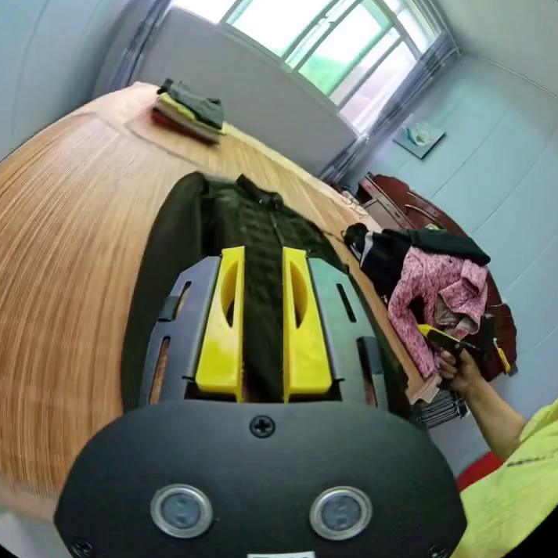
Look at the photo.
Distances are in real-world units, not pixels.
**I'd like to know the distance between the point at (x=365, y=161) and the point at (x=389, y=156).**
Roughly 34.6 cm in a straight line.

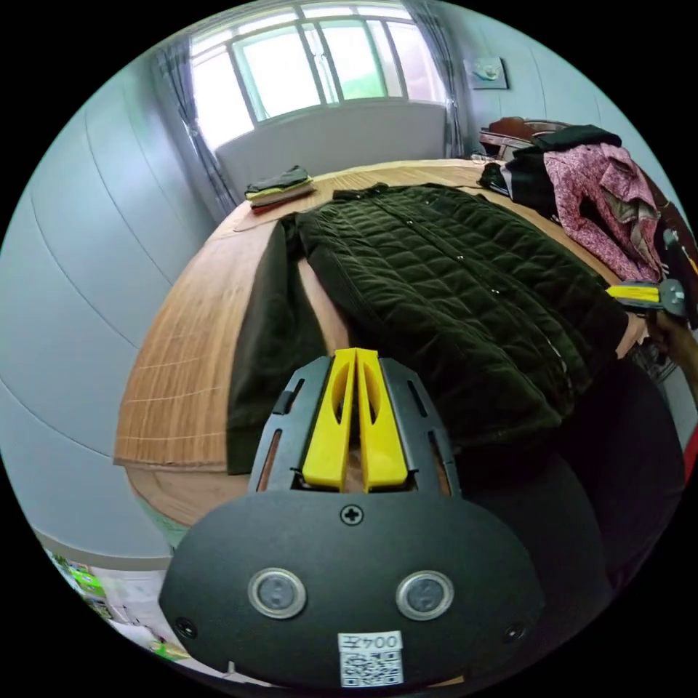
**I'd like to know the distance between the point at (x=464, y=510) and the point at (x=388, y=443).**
Roughly 3.6 cm in a straight line.

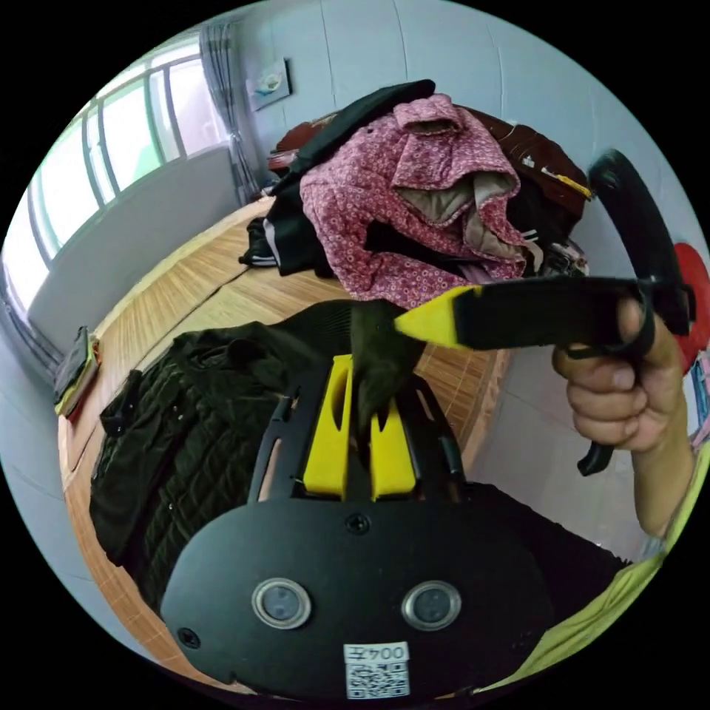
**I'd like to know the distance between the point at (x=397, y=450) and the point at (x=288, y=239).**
Roughly 64.9 cm in a straight line.

